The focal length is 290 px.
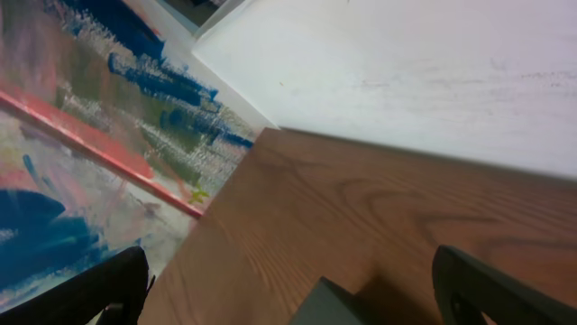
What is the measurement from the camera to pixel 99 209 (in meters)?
0.904

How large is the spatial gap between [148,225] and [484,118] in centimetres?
98.1

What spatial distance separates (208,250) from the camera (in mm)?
850

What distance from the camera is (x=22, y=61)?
0.755m

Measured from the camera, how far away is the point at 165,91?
0.925m

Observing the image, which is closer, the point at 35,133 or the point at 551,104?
the point at 551,104

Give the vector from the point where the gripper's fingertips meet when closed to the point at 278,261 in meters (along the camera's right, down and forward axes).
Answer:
(-0.016, 0.176, 0.520)

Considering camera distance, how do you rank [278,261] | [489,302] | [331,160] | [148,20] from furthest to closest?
1. [148,20]
2. [331,160]
3. [278,261]
4. [489,302]

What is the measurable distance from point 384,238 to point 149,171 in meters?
0.778

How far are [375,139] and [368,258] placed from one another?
26.5 centimetres

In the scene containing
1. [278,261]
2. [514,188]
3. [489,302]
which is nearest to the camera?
[489,302]

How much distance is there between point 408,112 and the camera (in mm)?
468

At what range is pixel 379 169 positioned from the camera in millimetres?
563

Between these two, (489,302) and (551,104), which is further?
(551,104)

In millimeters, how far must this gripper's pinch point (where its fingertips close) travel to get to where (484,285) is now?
55

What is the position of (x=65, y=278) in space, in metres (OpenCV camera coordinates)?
(-0.680, 0.362, 0.893)

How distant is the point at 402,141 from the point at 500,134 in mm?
192

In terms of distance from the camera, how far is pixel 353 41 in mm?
412

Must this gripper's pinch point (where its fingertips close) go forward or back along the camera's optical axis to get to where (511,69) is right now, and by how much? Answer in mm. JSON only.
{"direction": "forward", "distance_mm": 197}

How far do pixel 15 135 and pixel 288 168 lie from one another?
0.738m

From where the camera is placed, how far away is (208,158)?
103.3 centimetres

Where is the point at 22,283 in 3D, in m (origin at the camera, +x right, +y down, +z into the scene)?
(-0.765, 0.355, 0.844)

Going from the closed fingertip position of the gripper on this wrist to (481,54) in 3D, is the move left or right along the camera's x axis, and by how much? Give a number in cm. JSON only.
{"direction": "right", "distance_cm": 20.3}

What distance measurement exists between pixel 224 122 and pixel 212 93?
107 millimetres

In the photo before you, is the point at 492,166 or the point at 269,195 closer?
the point at 492,166

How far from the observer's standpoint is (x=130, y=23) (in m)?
0.848

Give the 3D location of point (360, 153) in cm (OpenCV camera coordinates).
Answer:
(15.9, -1.5, 62.6)
